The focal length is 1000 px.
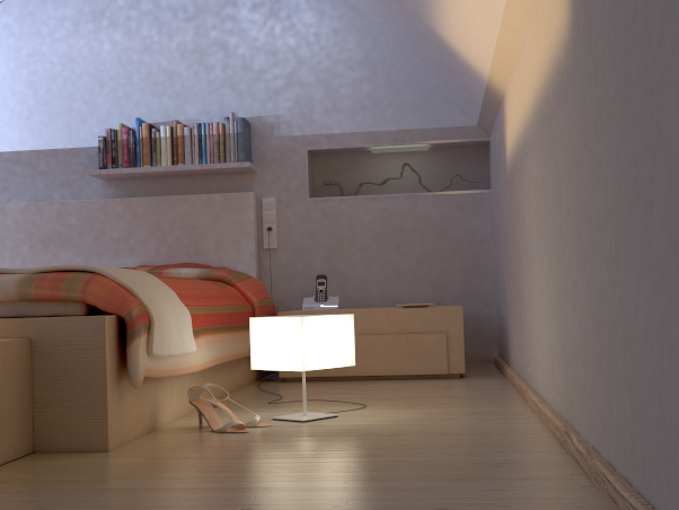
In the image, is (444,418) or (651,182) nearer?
(651,182)

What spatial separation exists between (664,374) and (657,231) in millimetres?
204

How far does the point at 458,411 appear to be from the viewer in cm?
330

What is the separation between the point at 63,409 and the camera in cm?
261

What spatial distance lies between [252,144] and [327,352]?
2.73 m

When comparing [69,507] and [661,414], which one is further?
[69,507]

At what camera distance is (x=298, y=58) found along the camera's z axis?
5673 millimetres

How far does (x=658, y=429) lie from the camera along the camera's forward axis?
1.50 m

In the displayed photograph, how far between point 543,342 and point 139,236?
3089mm

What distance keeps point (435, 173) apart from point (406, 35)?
106cm

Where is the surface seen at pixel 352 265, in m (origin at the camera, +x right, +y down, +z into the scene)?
(0.07, 0.06, 5.59)

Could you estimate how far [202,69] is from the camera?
5.72 metres

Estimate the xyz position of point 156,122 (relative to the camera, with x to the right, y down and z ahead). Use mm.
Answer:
(-1056, -763, 5737)

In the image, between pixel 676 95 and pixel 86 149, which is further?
pixel 86 149

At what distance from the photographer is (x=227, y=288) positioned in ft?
14.6

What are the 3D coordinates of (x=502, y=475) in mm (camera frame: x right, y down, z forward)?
(342, 465, 2114)

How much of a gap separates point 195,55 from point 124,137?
0.64 metres

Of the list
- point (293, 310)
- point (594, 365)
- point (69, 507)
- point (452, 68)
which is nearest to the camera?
point (69, 507)

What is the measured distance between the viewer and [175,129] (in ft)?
18.2

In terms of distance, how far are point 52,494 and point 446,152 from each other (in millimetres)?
4178

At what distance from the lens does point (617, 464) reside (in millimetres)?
1857

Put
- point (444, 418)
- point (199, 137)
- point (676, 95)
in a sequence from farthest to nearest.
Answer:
point (199, 137), point (444, 418), point (676, 95)

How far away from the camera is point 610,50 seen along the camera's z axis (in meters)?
1.80
